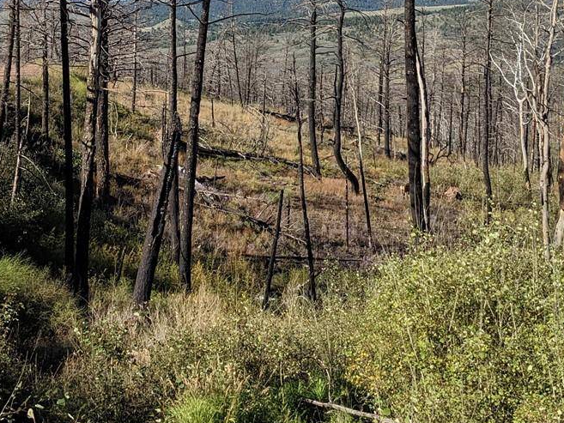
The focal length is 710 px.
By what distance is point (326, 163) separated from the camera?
36636mm

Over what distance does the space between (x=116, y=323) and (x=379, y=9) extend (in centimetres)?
3136

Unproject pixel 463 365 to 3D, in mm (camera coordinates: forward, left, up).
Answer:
(7220, -1752, -1446)

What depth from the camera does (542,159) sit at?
1855cm

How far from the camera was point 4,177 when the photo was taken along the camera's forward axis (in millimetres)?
18463

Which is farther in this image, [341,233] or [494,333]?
[341,233]

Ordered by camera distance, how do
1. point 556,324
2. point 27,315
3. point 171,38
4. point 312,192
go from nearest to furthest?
1. point 556,324
2. point 27,315
3. point 171,38
4. point 312,192

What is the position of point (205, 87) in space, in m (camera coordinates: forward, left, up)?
(61.80, 6.77, 11.03)

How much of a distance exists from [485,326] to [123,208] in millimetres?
16752

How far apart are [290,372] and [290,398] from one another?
0.67 m

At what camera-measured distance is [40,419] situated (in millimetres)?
6928

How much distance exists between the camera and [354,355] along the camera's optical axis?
9.09m

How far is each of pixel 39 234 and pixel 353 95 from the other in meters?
36.1

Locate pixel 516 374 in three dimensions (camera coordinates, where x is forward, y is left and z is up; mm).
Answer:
(7314, -2290, -1551)

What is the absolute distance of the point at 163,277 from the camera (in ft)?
56.2

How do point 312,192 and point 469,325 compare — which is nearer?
point 469,325

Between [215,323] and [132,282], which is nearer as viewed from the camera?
[215,323]

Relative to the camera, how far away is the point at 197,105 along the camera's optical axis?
53.6 ft

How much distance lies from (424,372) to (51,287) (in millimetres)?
6145

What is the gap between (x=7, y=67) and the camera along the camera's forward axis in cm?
1956

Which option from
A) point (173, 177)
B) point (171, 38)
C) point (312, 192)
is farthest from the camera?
point (312, 192)

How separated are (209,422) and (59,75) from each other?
4104cm

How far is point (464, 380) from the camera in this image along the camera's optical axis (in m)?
7.26
